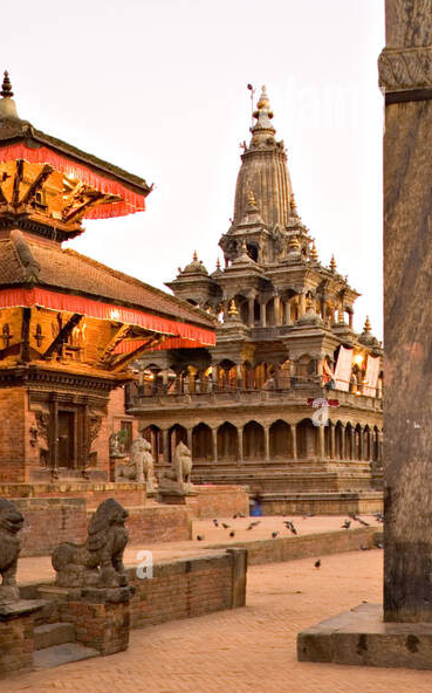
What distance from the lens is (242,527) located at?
28.6 m

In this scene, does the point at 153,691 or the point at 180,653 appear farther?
the point at 180,653

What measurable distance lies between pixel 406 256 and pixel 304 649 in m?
3.41

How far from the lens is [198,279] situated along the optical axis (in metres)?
60.6

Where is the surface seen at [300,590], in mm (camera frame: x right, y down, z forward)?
(1262, 3500, 16218)

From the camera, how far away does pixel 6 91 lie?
29.3 metres

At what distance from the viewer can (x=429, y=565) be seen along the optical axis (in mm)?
9106

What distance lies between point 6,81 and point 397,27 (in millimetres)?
22230

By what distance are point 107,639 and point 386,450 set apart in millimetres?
3419

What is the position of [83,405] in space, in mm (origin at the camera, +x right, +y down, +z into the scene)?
(-3328, 1429, 28122)

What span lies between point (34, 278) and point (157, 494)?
7850 millimetres

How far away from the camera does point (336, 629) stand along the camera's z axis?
9.40 metres

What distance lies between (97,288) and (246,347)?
31377mm

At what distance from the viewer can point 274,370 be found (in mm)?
57045

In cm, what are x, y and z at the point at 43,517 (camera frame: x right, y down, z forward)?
(-286, 282, 1906)

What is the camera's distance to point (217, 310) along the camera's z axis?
60.9m

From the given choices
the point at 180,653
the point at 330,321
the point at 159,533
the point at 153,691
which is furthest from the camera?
the point at 330,321

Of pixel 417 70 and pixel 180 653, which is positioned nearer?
pixel 417 70

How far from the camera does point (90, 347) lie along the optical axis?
93.1 ft

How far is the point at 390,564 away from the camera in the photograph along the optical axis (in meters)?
9.40

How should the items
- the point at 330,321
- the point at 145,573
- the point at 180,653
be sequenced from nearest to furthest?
the point at 180,653 < the point at 145,573 < the point at 330,321

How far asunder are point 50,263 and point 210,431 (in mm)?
28068

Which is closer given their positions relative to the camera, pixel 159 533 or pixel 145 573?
pixel 145 573
